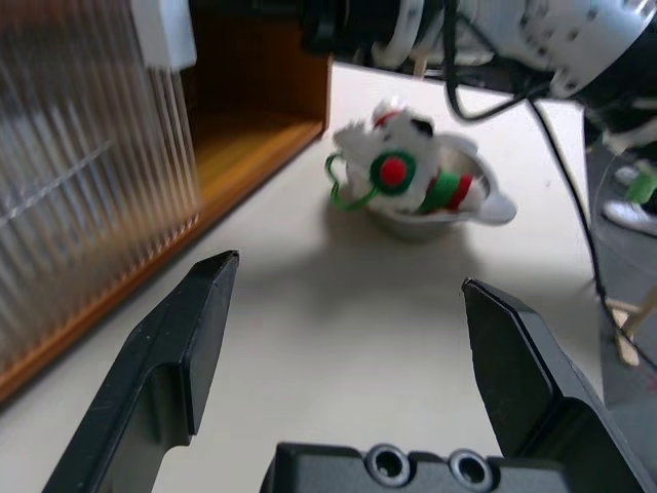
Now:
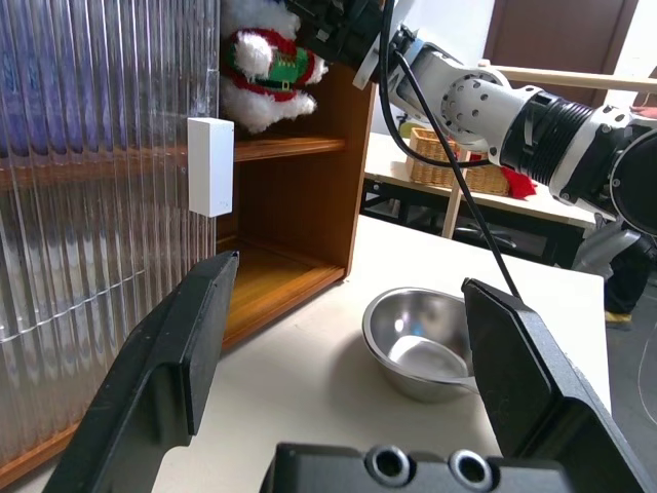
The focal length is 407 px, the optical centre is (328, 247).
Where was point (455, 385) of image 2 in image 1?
[448, 223]
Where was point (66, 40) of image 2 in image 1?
out of view
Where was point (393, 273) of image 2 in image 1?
hidden
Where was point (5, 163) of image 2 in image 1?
out of view
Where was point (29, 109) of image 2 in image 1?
out of view
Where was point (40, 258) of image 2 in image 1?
out of view
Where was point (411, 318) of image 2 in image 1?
hidden
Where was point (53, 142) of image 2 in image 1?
out of view
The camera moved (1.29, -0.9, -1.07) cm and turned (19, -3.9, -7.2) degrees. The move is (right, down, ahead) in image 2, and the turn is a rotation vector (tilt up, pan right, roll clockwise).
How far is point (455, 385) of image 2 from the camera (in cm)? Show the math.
Match in image 1: (448, 223)
Lens distortion: small
With the camera's turn undone = (448, 223) rotated by (-19, 3.9, 7.2) degrees = (478, 380)
Parallax in x = 478 - 455 = 23 px
Pixels from centre = 478 - 328 = 150 px
Depth = (focal length * move right - pixels from centre * move ahead) / parallax = (407 * 1.29 - 150 * (-1.07)) / 23 = (525.03 - (-160.5)) / 23 = 685.53 / 23 = 29.8 cm
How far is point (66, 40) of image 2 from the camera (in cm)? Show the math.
Match in image 1: out of view, so can't triangulate
Estimated depth ~ 18.3 cm
